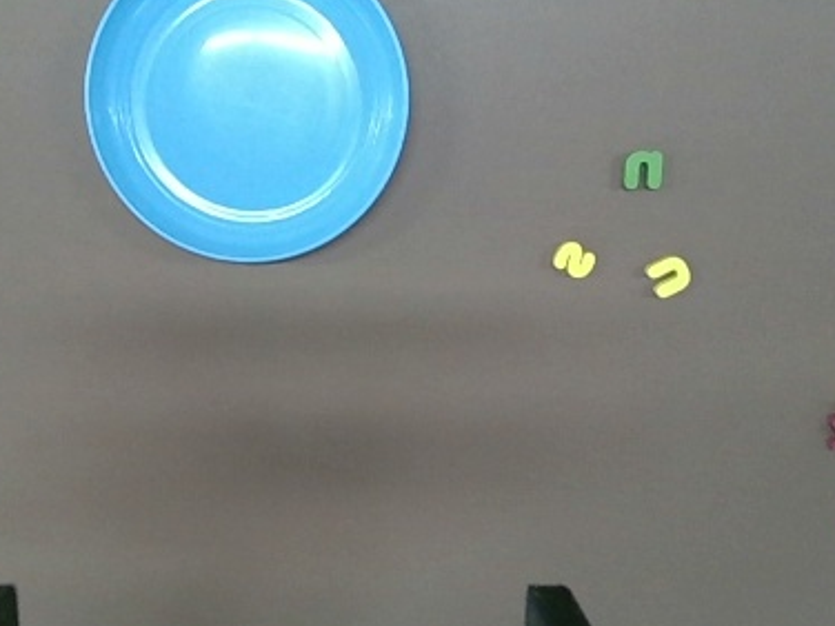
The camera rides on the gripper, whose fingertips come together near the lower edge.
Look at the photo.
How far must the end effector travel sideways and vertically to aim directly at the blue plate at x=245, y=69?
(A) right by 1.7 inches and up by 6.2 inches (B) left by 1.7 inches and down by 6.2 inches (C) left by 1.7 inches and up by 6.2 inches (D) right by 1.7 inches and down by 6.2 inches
(C) left by 1.7 inches and up by 6.2 inches
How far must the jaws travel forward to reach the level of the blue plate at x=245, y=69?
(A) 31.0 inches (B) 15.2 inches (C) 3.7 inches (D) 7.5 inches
(B) 15.2 inches
